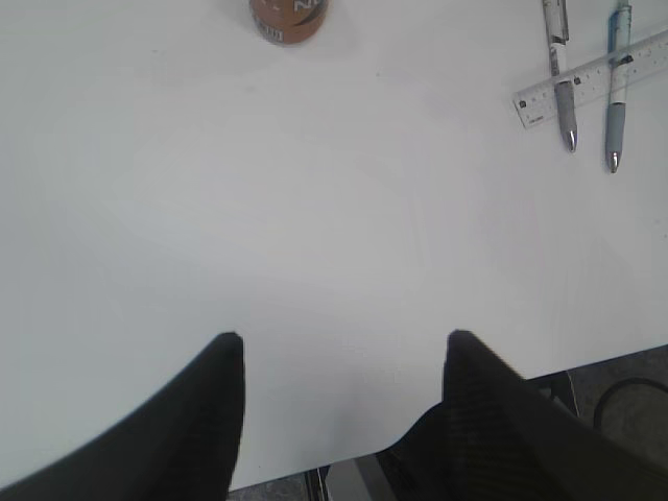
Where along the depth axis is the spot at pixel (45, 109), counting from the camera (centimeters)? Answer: 37.4 centimeters
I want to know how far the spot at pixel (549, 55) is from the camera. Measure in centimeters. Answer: 41.8 centimeters
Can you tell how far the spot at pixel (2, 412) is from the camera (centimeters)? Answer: 35.7 centimeters
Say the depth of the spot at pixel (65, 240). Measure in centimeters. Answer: 36.9 centimeters
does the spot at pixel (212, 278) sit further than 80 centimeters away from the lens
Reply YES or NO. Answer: NO
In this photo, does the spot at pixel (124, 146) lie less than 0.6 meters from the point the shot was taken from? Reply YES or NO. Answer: YES
